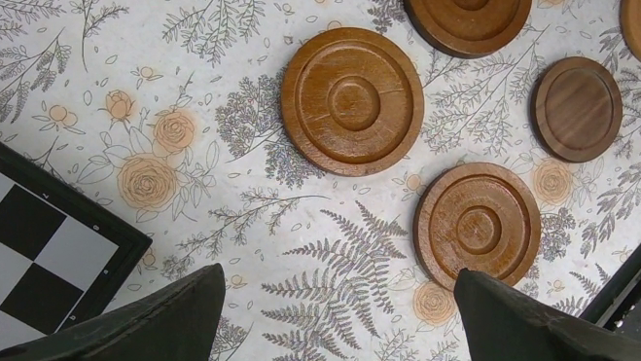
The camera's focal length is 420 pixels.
teleop check: sideways distance from claw to the ringed coaster at <470, 21>?
Answer:
9.9 centimetres right, more or less.
How far am I from the chessboard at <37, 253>, measured at the fingertips?
Answer:
About 22.3 centimetres.
40 centimetres forward along the gripper axis — would that still leave it short of the ringed coaster at <470, 21>?
Answer:
No.
